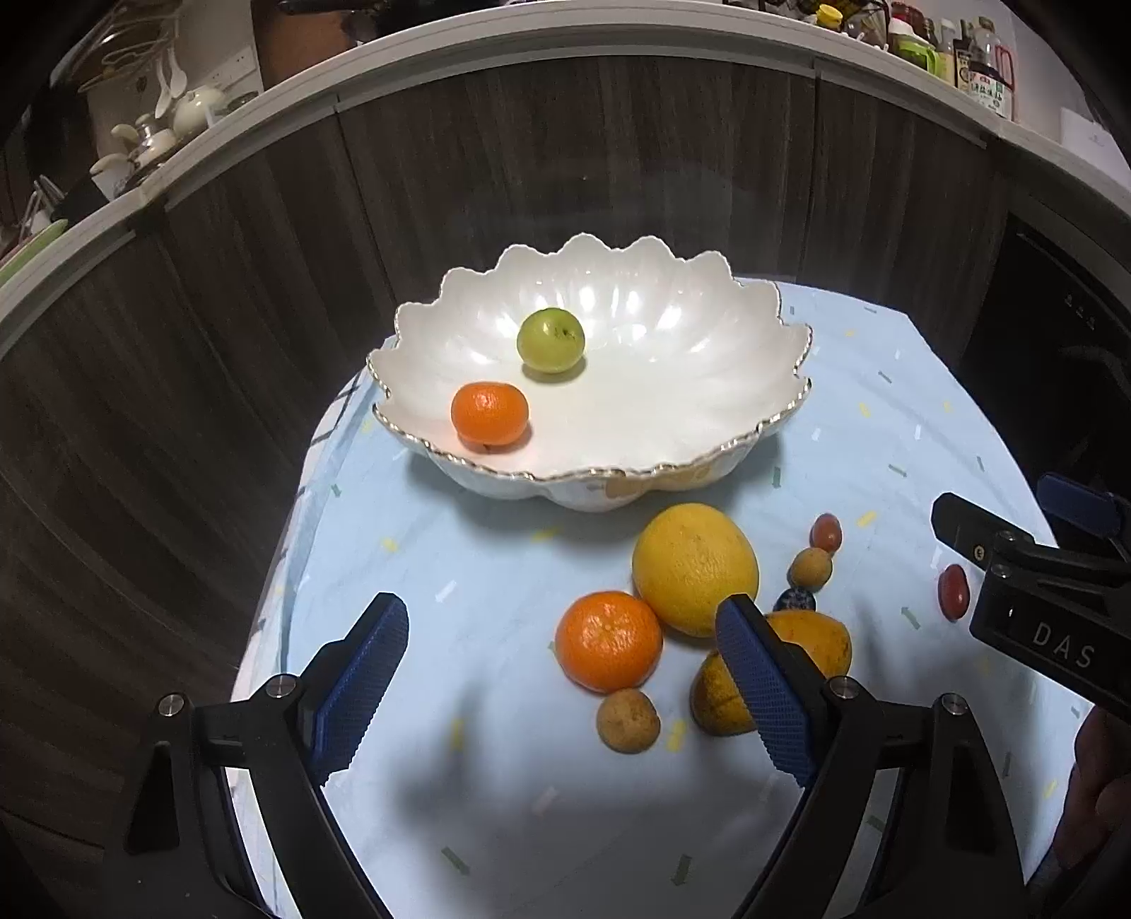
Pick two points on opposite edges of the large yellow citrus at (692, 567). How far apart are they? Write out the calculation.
Actual size: about 4.9 cm
Edge pixels: (650, 605), (738, 528)
Size in pixels = sqrt((738 - 650)^2 + (605 - 528)^2) = 117 px
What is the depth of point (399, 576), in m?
0.226
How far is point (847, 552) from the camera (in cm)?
20.3
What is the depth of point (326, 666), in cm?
7.4
